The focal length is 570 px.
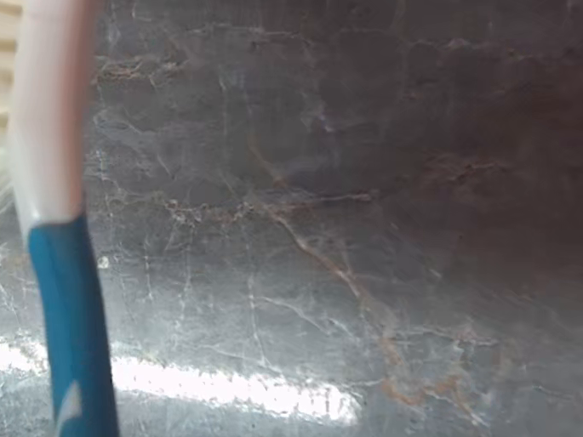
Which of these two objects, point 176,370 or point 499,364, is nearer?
point 176,370

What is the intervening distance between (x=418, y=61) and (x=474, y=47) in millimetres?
19

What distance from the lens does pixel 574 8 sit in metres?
0.240

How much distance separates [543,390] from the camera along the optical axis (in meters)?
0.248

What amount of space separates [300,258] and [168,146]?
0.206ft

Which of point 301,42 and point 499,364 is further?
point 499,364

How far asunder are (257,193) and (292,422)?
0.082 metres

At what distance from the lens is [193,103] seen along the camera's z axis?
0.711ft

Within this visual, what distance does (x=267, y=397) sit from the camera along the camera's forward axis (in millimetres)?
230

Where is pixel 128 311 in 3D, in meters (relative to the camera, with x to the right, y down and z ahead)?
(-0.062, 0.034, 0.217)

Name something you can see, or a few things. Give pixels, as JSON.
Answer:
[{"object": "brush", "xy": [48, 82]}]

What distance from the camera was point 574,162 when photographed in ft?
0.801

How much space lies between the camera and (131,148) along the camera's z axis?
0.213 m

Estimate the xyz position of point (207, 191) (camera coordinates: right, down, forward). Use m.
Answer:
(-0.032, -0.009, 0.220)

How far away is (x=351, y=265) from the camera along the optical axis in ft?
0.762

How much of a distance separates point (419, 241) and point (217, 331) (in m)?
0.078

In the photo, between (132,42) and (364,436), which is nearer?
(132,42)

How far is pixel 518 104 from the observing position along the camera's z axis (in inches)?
9.41
